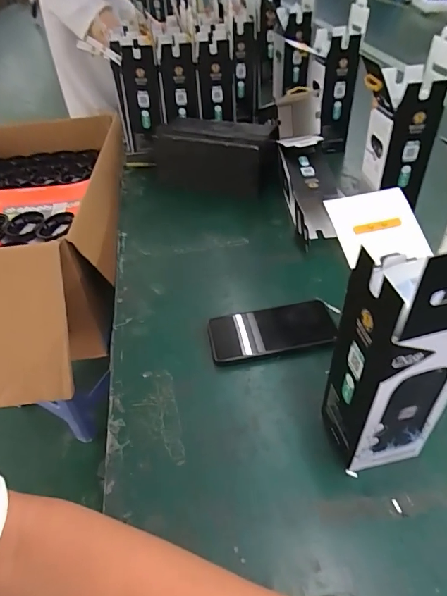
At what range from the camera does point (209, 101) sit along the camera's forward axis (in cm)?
88.7

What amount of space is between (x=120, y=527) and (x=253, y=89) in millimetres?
910

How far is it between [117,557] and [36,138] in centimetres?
139.2

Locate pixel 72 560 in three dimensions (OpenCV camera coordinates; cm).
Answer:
(-10.3, 18.0, 27.5)

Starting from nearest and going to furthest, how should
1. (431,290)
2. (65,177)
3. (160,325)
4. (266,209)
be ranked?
(431,290) < (160,325) < (266,209) < (65,177)

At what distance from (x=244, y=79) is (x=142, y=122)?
0.299 m

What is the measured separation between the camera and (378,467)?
0.402 m

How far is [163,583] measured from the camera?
0.261 metres

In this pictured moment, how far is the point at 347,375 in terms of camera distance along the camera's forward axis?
0.354 meters

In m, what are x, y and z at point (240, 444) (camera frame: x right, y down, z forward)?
(0.019, 0.158, 0.430)

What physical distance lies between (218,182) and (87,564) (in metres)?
0.719

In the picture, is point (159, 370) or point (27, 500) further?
point (159, 370)

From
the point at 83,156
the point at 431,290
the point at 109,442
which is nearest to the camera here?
the point at 431,290

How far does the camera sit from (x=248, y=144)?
2.405 ft

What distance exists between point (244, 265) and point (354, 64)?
52.9 centimetres

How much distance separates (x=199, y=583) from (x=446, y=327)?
0.234 m

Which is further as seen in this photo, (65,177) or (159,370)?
(65,177)

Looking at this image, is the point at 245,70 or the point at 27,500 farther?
the point at 245,70

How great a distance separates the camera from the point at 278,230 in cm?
72.4

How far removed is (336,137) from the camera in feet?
3.067

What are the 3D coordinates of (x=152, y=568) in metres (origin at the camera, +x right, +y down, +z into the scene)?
(-0.048, 0.183, 0.271)

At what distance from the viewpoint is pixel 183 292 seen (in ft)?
2.003

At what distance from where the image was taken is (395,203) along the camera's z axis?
35.7 cm
